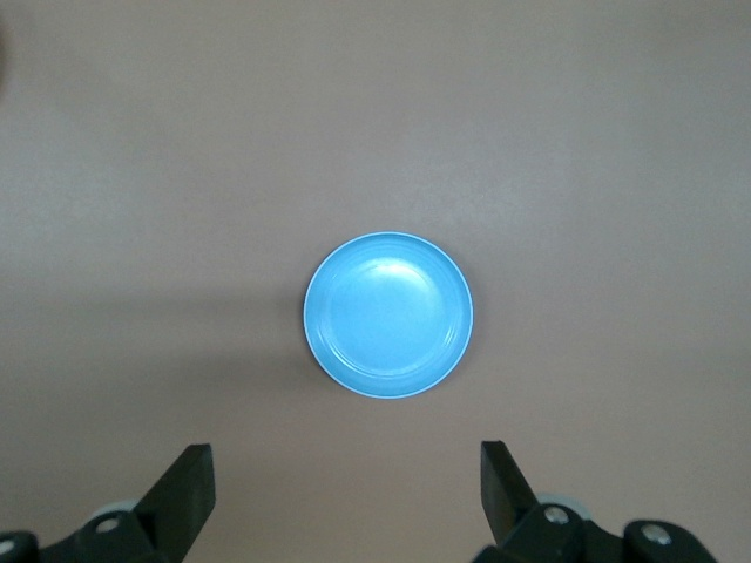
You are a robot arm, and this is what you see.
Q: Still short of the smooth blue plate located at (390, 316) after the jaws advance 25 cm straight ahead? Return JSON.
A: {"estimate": true}
